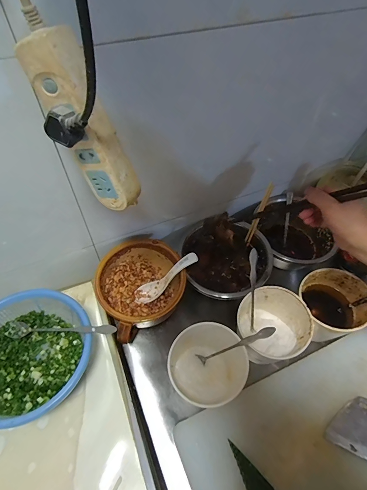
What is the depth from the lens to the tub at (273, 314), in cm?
48.7
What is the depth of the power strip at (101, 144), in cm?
28.0
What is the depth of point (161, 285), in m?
0.496
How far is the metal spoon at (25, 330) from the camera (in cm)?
43.0
